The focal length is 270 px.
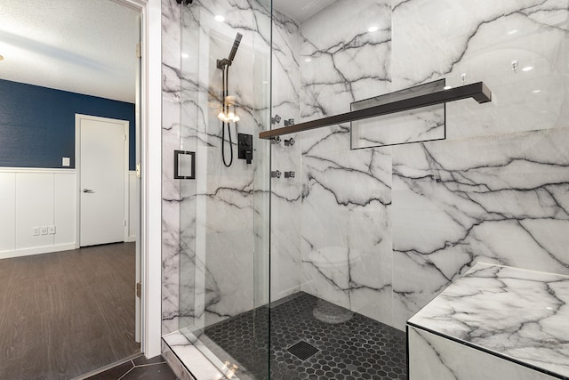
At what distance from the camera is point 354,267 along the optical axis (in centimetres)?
137

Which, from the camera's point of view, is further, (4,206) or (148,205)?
(4,206)

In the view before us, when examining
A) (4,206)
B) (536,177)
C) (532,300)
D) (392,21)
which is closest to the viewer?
(532,300)

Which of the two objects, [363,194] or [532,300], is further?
[363,194]

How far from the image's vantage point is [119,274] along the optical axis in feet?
9.61

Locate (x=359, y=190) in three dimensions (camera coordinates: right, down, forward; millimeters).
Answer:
(382, 5, 1376)

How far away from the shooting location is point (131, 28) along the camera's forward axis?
8.60 feet

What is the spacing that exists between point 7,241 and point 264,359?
436 centimetres

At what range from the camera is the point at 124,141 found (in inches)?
181

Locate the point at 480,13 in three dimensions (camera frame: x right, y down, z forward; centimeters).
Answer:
(91, -82, 126)

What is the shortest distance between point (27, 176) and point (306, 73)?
4334 millimetres

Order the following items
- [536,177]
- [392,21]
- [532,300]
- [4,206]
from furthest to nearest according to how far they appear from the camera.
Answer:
[4,206] → [392,21] → [536,177] → [532,300]

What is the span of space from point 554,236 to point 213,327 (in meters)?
1.68

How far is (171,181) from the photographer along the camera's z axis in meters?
1.61

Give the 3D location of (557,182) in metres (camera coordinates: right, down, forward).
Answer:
(1.13, -0.03, 1.12)

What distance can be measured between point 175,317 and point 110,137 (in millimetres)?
3955

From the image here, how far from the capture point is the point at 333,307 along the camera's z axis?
4.48 ft

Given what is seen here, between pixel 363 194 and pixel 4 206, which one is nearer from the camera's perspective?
pixel 363 194

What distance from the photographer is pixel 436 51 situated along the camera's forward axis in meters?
1.36

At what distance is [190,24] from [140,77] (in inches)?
17.5

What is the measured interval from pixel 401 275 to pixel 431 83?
3.16ft

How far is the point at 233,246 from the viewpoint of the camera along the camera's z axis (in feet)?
4.78

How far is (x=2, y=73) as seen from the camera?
11.3 ft
